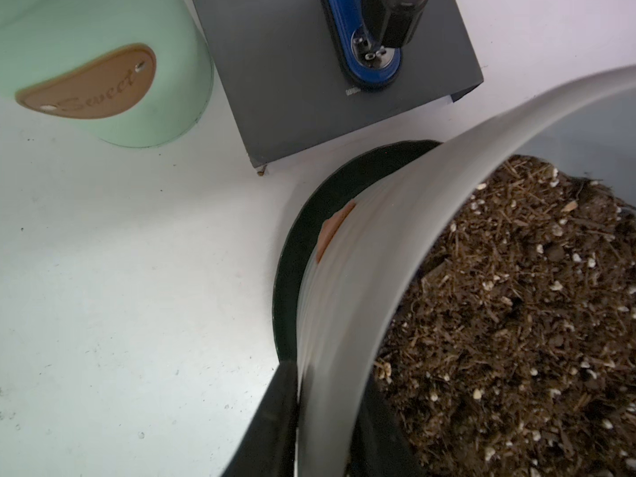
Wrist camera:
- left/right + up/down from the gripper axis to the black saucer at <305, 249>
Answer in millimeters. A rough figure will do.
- Left by 15 mm, down by 37 mm.
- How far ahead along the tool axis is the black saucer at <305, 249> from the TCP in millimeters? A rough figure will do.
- Roughly 121 mm.
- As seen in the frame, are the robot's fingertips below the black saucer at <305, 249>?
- Yes.
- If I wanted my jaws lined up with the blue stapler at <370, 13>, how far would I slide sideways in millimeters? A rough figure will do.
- Right by 23 mm.
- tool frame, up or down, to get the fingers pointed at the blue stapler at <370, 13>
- Up.
